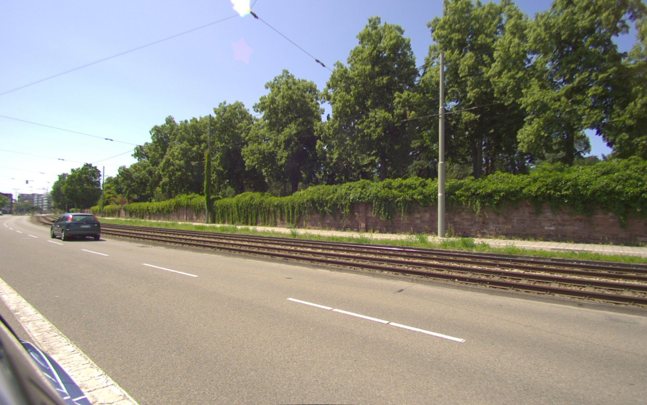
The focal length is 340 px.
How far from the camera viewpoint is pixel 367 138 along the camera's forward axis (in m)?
23.3

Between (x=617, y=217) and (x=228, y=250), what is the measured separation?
1618cm

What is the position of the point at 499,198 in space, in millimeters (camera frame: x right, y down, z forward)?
(9219, -122, 17078)

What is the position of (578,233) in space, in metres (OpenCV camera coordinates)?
(11.70, 1.41, 15.16)

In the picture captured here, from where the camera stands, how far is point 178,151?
164ft

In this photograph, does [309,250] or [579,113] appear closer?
[309,250]

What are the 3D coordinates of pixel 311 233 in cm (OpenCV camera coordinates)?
(-36, 173, 1870)

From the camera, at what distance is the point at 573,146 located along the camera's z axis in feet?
61.5

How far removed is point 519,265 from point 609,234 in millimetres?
8454

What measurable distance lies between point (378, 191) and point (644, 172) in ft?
39.8

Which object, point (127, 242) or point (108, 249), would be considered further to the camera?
point (127, 242)

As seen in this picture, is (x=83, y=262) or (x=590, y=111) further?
(x=590, y=111)

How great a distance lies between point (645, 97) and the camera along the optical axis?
15006 millimetres

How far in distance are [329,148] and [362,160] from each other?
162 inches

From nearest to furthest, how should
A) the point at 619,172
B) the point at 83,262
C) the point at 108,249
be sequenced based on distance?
the point at 83,262 → the point at 108,249 → the point at 619,172

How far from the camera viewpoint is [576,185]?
48.5 feet

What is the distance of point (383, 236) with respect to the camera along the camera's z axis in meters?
15.8

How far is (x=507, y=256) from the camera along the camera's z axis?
446 inches

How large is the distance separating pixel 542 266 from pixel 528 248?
120 inches

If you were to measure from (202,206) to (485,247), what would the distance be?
34.1m

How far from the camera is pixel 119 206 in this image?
68493 mm

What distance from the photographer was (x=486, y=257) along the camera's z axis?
10.4 meters

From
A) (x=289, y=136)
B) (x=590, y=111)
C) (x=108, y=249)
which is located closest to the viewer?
(x=108, y=249)
